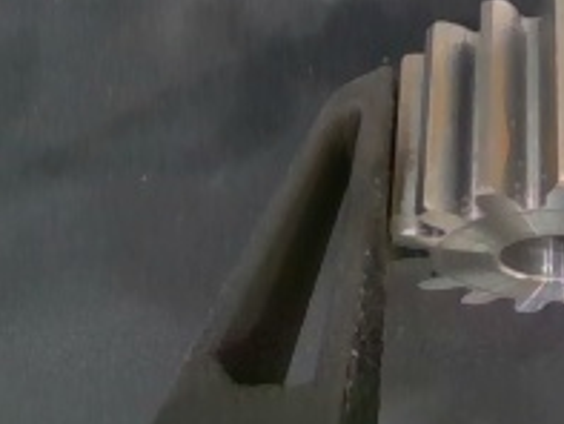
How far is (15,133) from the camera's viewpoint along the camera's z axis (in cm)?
17.6

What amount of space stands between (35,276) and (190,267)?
3.1 centimetres

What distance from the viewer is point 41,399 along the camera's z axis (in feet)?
0.695

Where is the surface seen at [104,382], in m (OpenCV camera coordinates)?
(-0.035, 0.035, 0.206)

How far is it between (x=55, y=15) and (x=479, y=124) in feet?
0.286

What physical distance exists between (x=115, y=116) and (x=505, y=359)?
8.6 cm

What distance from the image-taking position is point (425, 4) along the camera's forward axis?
0.476ft

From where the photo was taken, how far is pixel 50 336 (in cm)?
20.2

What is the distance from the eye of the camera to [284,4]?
0.495 feet

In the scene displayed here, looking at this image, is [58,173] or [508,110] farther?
[58,173]

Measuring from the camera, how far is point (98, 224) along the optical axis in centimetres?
18.3

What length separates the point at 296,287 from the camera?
91mm

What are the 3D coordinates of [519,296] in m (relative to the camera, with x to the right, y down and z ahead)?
(0.031, 0.011, 0.121)

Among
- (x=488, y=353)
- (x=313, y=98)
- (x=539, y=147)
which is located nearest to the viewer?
(x=539, y=147)

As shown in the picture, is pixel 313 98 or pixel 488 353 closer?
pixel 313 98

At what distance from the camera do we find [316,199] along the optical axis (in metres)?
0.098

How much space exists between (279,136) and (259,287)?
0.079 m
